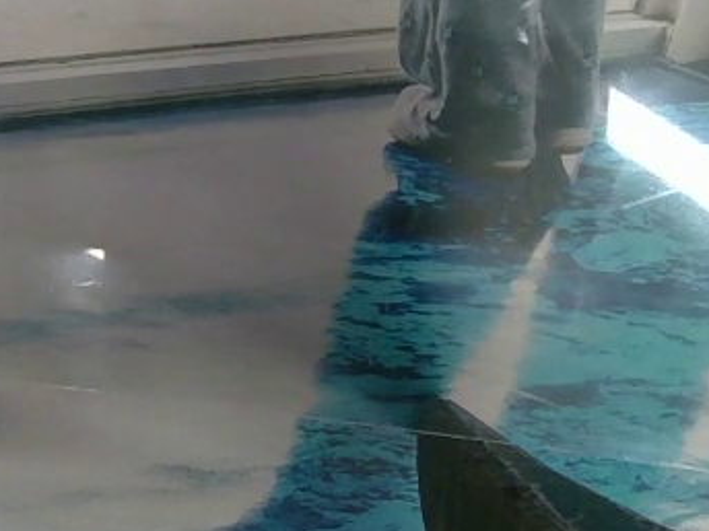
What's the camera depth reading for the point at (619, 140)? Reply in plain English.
Along the camera's viewing axis, the point at (619, 140) is 13.3cm out.
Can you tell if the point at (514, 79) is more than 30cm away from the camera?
Nope.
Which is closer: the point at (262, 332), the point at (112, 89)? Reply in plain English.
Weighing the point at (262, 332) against the point at (112, 89) for camera distance, the nearer is the point at (112, 89).
